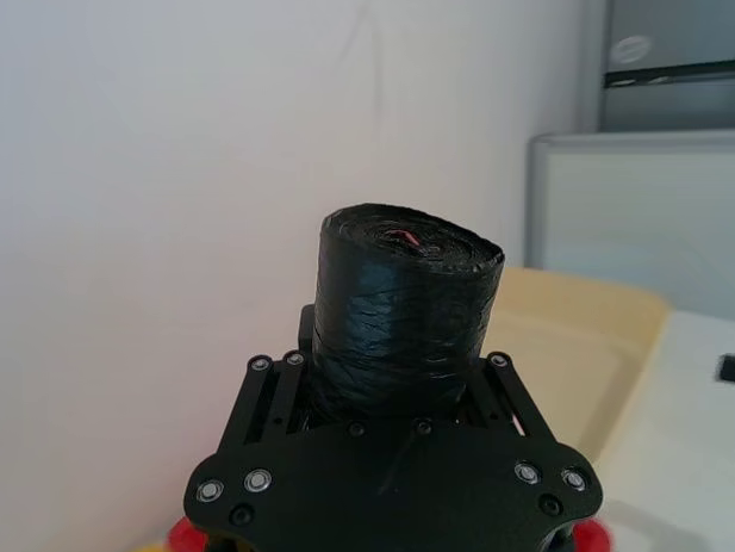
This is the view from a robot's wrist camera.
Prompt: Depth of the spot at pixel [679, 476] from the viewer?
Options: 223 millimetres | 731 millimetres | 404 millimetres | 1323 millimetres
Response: 404 millimetres

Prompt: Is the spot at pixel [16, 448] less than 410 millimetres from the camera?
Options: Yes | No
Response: Yes

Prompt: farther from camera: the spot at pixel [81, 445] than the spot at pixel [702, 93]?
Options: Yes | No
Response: No

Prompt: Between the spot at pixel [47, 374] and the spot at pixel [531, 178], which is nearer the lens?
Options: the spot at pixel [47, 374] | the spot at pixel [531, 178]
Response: the spot at pixel [47, 374]

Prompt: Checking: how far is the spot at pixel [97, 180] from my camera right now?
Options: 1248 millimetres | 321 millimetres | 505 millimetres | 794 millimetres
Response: 321 millimetres

